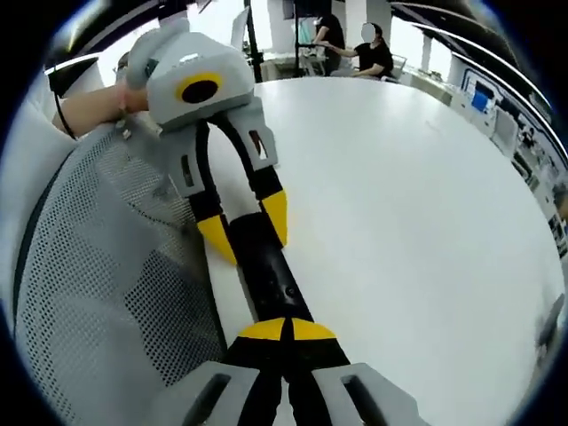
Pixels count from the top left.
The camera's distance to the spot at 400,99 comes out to 17.5 in.
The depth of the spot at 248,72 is 3.5 in.
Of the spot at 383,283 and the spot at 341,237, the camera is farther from the spot at 341,237.
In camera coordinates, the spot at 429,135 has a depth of 11.9 in.
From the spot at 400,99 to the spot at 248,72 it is 25.9 in.
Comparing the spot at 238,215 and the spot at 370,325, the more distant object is the spot at 238,215.
